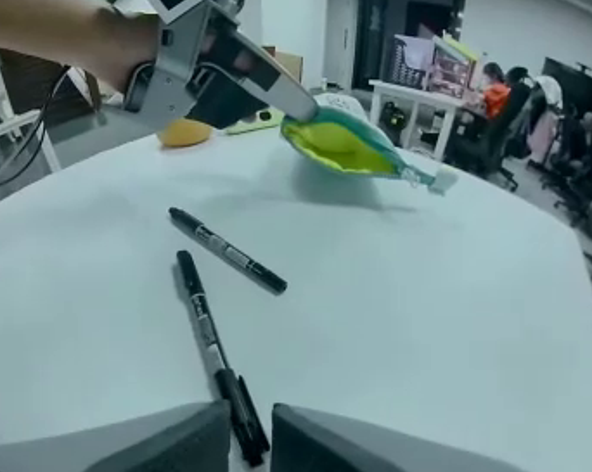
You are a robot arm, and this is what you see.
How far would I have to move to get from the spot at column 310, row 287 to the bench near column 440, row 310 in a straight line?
Approx. 94 mm.
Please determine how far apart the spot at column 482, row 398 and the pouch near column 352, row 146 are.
Approx. 237 mm.
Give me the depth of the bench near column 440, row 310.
Approx. 174 mm.
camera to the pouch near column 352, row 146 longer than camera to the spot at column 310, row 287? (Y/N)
Y.
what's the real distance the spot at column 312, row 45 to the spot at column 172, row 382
Approx. 4669 mm.
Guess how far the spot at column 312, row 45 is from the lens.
Approx. 3697 mm.
